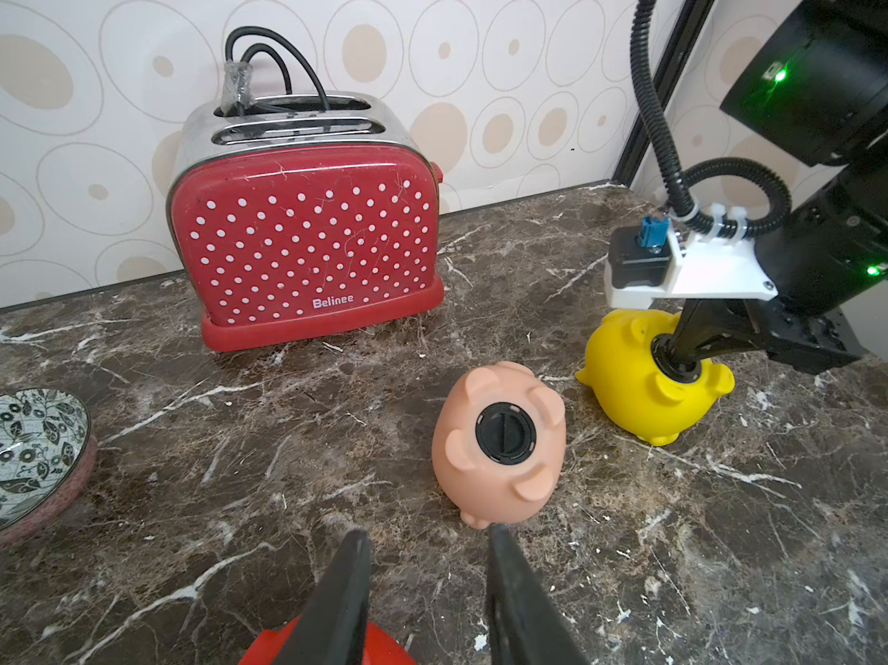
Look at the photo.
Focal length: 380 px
Relative to my fingers, the peach-pink piggy bank seen at <500, 428> is on my right.
For the fingertips to be even with the peach-pink piggy bank seen at <500, 428>, the arm must advance 15.8 centimeters.
